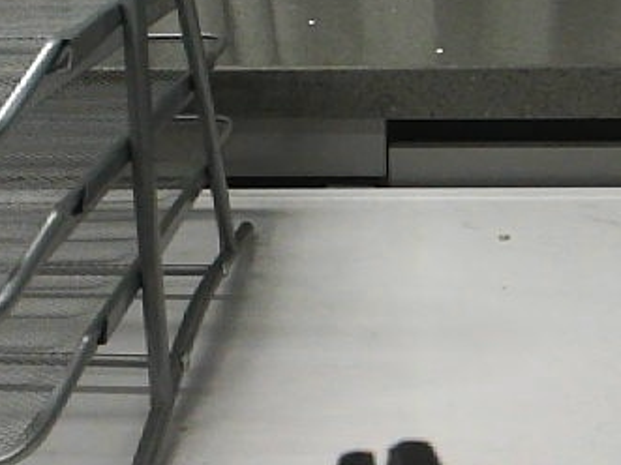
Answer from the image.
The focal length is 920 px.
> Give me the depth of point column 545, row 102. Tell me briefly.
The camera is 0.651 m from point column 545, row 102.
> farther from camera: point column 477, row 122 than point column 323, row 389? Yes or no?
Yes
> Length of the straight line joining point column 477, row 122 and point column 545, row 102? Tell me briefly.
About 0.052 m, straight-line.
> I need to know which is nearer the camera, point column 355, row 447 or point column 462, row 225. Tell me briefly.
It's point column 355, row 447.
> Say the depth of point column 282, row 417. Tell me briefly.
Somewhere near 0.443 m.
